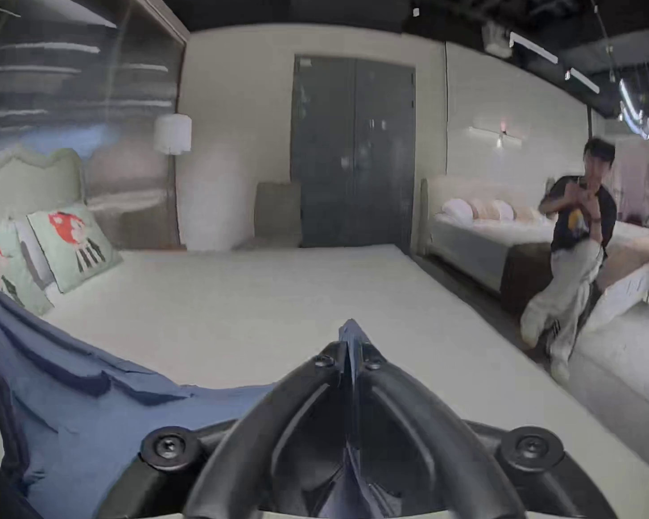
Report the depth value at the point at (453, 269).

2.384 meters

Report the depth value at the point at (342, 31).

2.132 meters

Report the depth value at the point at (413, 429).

0.059 meters

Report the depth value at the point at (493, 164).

2.712 meters

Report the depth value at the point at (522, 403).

0.314 meters

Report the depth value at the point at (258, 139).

2.498 meters

